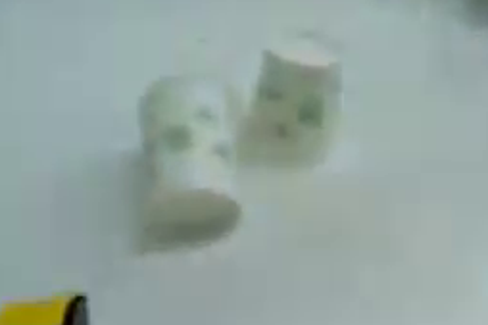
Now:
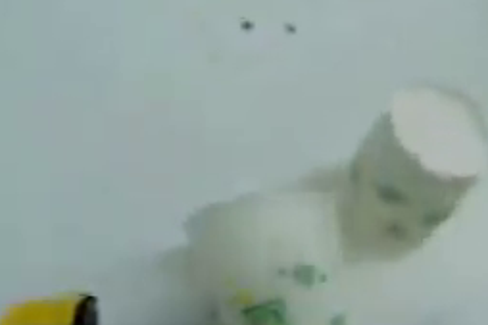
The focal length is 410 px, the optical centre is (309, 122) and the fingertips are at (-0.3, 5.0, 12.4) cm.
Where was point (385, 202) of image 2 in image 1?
[270, 103]
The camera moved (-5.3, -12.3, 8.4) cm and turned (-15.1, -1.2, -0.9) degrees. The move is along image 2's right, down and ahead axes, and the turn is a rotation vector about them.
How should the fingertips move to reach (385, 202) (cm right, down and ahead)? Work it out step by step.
In image 1: (270, 103)
Lens distortion: small
With the camera's turn undone = (270, 103) rotated by (15.1, 1.2, 0.9) degrees = (278, -10)
Disparity in y = -10 - 202 = -212 px
Pixels from centre = -10 - 122 = -132 px
Depth = (focal length * move down - pixels from centre * move ahead) / disparity = (410 * (-12.3) - (-132) * 8.4) / (-212) = (-5043 - (-1108.8)) / (-212) = -3934.2 / (-212) = 18.6 cm
Right of the camera = (x - centre x) * depth / focal length = (385 - 309) * 18.6 / 410 = 3.4 cm
Down from the camera = (y - centre y) * depth / focal length = (202 - 122) * 18.6 / 410 = 3.6 cm
Offset = (right, down, depth) - fingertips = (3.4, 3.6, 18.6) - (-0.3, 5.0, 12.4) = (3.7, -1.4, 6.2) cm
Between the fingers? no
